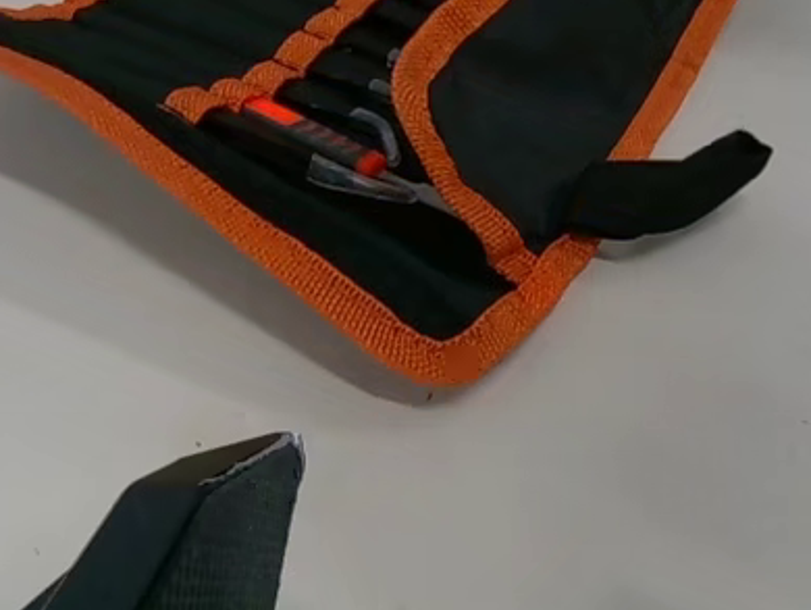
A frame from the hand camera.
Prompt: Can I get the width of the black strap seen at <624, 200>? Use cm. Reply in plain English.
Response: The black strap seen at <624, 200> is roughly 1.6 cm across.

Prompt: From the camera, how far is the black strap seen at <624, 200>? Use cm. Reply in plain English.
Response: Seen from the camera, the black strap seen at <624, 200> lies at a depth of 18.6 cm.

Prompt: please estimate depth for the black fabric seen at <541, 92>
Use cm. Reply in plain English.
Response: From where the picture was taken, the black fabric seen at <541, 92> is about 20.7 cm away.

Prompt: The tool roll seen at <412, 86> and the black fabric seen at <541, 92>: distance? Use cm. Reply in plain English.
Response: Taking depth into account, the tool roll seen at <412, 86> and the black fabric seen at <541, 92> are 3.4 cm apart.

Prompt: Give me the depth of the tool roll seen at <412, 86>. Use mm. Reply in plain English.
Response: The depth of the tool roll seen at <412, 86> is 194 mm.

